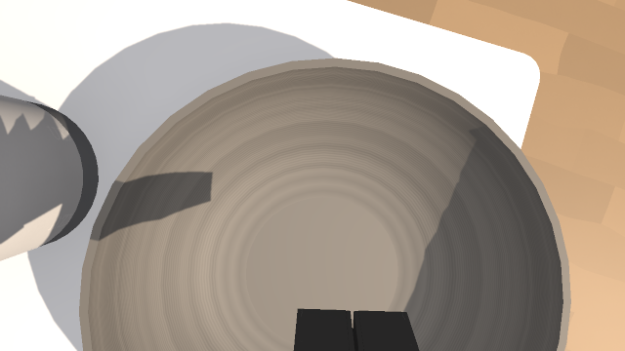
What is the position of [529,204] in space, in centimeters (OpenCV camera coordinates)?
(8.2, 1.1, 16.2)

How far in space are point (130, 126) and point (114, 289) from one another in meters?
0.07

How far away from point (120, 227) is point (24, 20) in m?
0.11

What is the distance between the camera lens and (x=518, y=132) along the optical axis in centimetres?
20.4

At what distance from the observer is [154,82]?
0.632 ft

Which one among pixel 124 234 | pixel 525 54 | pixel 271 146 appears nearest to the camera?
pixel 124 234

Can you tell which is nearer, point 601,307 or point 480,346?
point 480,346

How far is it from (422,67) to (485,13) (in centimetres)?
4.0

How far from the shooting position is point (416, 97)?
161 mm

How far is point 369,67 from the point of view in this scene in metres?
0.15

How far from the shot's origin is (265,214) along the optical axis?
19.4 cm

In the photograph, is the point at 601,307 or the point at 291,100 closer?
the point at 291,100

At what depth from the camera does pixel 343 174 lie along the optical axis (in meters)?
0.19

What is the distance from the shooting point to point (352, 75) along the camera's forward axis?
155 mm

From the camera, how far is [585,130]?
0.679 ft

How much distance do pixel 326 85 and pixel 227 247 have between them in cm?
8.5

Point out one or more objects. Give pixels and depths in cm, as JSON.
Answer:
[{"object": "bowl", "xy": [325, 219], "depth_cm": 19.6}]

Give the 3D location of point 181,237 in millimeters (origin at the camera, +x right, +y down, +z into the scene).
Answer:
(-55, 26, 181)
